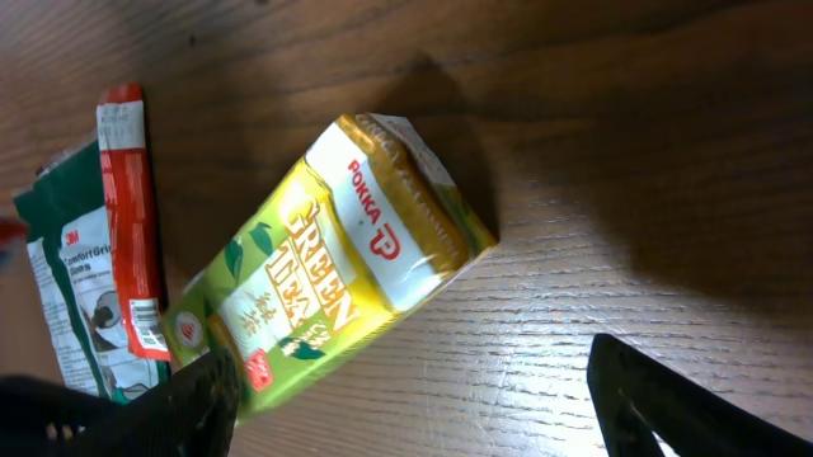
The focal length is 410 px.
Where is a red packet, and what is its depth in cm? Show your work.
Pixel: (120, 109)
Opposite edges: (116, 86), (146, 357)
Apparent size = √((146 - 116)² + (357 - 86)²) = 273 px
Actual size ≈ 15.4 cm
Distance = focal length × actual size / apparent size = 410 × 15.4 / 273 = 23.1 cm
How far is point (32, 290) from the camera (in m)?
0.34
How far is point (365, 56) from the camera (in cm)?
14.8
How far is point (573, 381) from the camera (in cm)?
12.9
